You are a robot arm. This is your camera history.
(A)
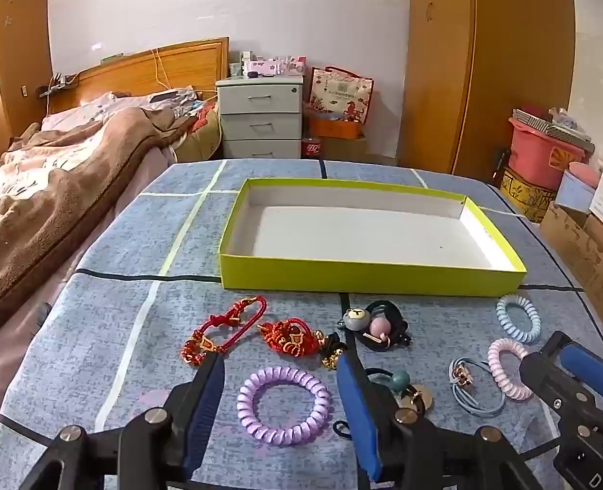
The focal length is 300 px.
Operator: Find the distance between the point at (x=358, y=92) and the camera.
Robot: About 149.5 cm.
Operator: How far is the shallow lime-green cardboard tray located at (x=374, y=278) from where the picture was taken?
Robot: About 22.2 cm.
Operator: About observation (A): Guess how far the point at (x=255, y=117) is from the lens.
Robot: About 130.2 cm.
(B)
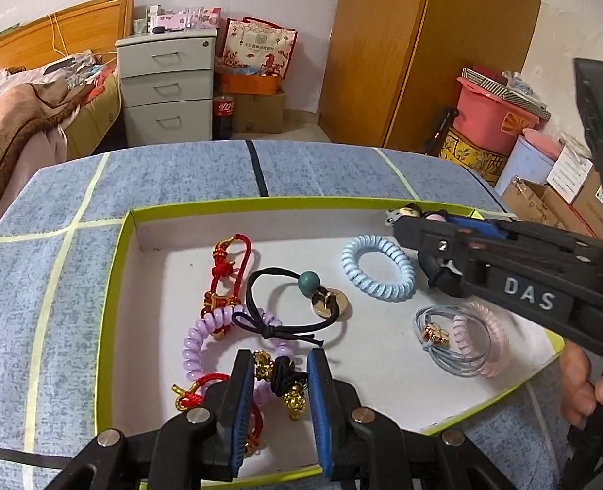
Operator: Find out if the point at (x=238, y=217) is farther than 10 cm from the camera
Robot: Yes.
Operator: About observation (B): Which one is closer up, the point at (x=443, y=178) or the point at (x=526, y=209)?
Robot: The point at (x=443, y=178).
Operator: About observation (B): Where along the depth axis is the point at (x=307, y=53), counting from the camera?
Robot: About 142.7 cm.
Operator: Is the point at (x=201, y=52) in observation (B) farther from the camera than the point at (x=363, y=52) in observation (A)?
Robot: No.
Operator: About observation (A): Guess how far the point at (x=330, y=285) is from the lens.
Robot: About 22.7 cm.
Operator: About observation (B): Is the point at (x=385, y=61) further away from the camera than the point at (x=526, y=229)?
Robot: Yes.
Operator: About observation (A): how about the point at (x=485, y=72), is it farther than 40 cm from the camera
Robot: Yes.
